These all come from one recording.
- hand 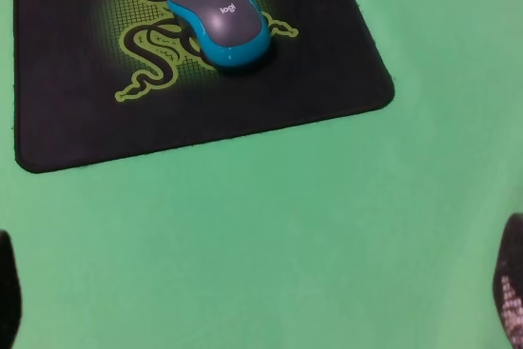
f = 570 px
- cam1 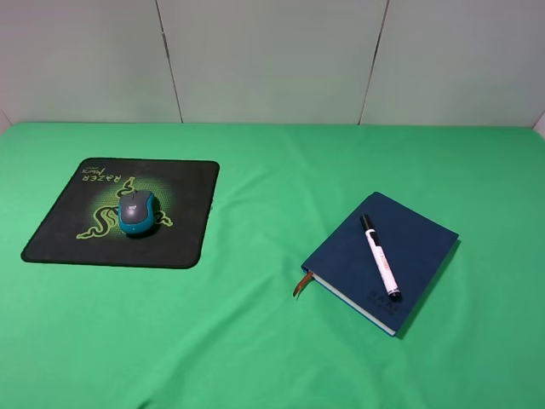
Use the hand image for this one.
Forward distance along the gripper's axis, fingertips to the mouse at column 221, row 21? Around 31.0 centimetres forward.
